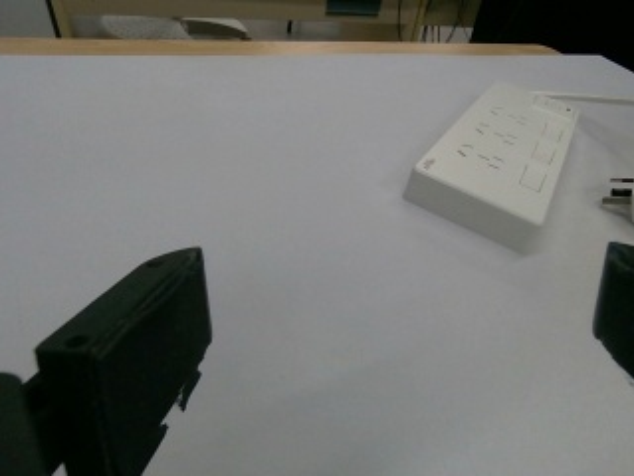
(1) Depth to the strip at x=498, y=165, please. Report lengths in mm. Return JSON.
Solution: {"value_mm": 281}
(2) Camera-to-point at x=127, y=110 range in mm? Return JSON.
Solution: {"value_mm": 319}
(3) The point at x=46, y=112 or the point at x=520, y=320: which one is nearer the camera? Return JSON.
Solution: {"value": "point at x=520, y=320"}
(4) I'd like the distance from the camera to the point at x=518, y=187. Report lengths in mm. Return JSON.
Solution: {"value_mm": 263}
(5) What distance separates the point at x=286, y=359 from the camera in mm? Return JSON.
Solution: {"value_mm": 185}
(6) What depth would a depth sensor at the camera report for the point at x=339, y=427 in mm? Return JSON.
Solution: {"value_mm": 165}
